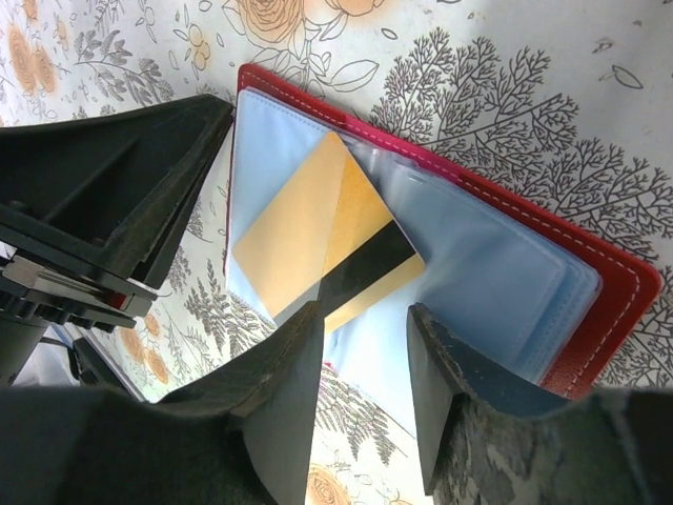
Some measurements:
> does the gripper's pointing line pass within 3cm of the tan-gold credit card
yes
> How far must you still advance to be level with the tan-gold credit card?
2.7cm
